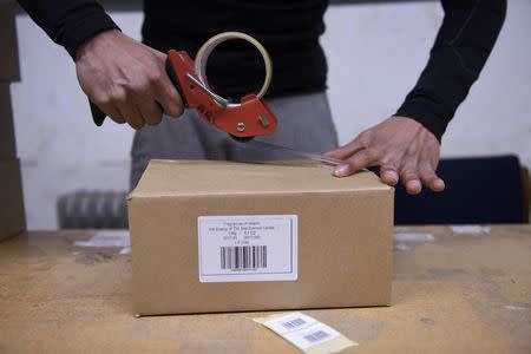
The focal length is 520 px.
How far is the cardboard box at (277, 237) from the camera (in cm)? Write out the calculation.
Opposite edges: (130, 237), (392, 237)
Physical size ≈ 26.3 cm
Apparent size = 392 - 130 = 262 px
Distance from the camera = focal length * physical size / apparent size = 520 * 26.3 / 262 = 52.2 cm
